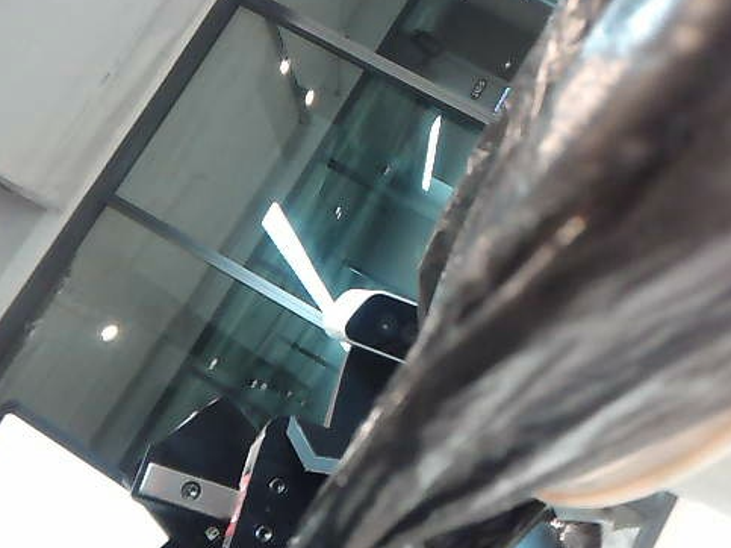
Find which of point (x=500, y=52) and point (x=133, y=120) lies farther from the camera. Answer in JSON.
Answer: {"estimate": "point (x=500, y=52)"}
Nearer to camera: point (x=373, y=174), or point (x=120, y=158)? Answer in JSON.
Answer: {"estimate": "point (x=120, y=158)"}
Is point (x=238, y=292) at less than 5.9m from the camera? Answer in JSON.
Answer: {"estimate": true}
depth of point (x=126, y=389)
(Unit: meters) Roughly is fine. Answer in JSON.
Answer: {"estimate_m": 3.4}
